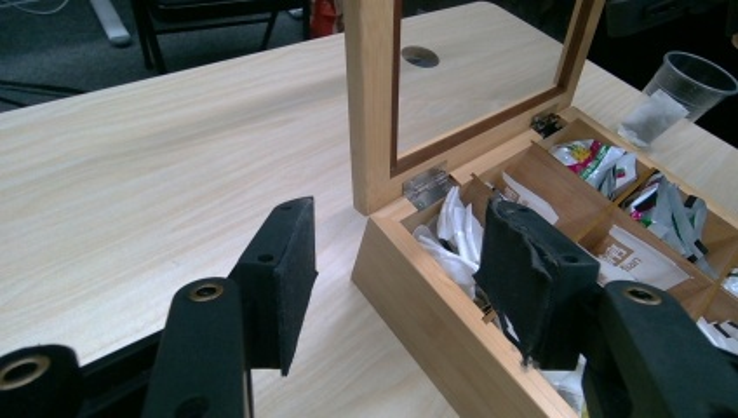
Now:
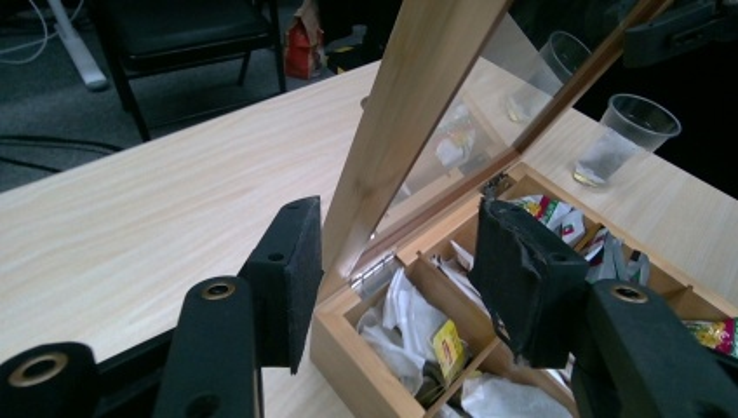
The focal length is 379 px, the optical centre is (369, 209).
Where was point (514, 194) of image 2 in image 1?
[563, 138]
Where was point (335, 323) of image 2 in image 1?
[391, 227]
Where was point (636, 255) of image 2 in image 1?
[690, 201]
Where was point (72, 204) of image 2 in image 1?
[114, 118]
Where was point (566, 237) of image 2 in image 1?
[617, 182]
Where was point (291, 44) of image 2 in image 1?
[316, 12]
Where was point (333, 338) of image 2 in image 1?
[389, 241]
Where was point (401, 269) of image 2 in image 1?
[455, 187]
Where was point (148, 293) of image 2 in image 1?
[190, 205]
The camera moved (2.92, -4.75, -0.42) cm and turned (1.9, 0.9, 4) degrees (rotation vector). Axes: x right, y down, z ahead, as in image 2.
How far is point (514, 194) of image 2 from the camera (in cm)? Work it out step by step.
Same point in image 1: (563, 138)
Lens distortion: small
With the camera's turn undone = (563, 138) rotated by (-1.9, -0.9, -4) degrees = (549, 138)
Parallax in y = 138 - 194 = -56 px
Pixels from centre = 138 - 209 = -71 px
Depth = (focal length * move down - pixels from centre * move ahead) / parallax = (379 * (-4.75) - (-71) * (-0.42)) / (-56) = (-1800.25 - 29.82) / (-56) = -1830.07 / (-56) = 32.7 cm
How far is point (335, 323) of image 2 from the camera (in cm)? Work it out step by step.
Same point in image 1: (391, 227)
Lens distortion: small
With the camera's turn undone = (391, 227) rotated by (-1.9, -0.9, -4) degrees = (387, 238)
Parallax in y = 238 - 323 = -85 px
Pixels from centre = 238 - 209 = 29 px
Depth = (focal length * move down - pixels from centre * move ahead) / parallax = (379 * (-4.75) - 29 * (-0.42)) / (-85) = (-1800.25 - (-12.18)) / (-85) = -1788.07 / (-85) = 21.0 cm
